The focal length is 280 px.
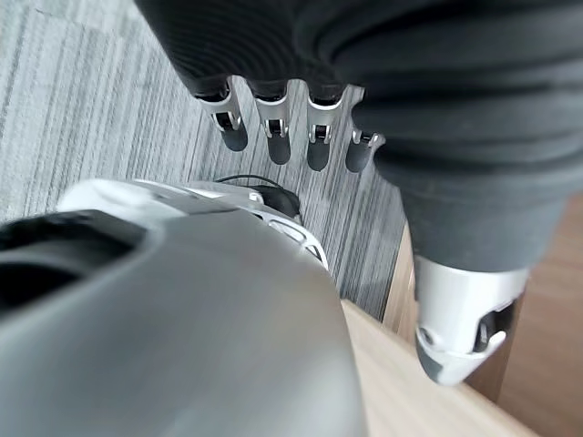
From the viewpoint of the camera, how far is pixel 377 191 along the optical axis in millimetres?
642

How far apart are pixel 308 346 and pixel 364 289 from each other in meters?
0.518

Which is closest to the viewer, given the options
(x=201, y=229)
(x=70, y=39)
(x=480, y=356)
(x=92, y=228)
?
(x=480, y=356)

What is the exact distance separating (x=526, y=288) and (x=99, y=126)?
2.971 ft

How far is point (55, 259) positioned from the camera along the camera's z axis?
93 mm

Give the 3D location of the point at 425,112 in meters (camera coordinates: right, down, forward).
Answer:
(0.021, -0.020, 0.047)

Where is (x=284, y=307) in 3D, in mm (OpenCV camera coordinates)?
(-8, 44, 169)

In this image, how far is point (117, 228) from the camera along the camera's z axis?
0.119 m

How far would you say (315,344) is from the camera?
16.7 cm

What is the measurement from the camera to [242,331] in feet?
0.444

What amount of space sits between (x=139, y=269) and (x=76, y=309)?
0.036m

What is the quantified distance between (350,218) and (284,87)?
0.513 m

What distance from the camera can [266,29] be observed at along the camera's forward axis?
0.062 m

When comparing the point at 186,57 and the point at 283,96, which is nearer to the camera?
the point at 186,57

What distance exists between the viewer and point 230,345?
125 millimetres

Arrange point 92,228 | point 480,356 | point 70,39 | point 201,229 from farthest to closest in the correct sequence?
point 70,39
point 201,229
point 92,228
point 480,356

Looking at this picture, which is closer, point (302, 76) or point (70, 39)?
point (302, 76)

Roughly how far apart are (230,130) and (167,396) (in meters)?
0.141

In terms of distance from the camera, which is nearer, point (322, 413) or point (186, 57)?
point (186, 57)

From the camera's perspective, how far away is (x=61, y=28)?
0.468 m

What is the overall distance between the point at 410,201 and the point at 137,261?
9.3 centimetres

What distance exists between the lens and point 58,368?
9.0cm

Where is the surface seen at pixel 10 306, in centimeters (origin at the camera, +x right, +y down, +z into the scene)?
(-10.5, 2.6, 10.3)
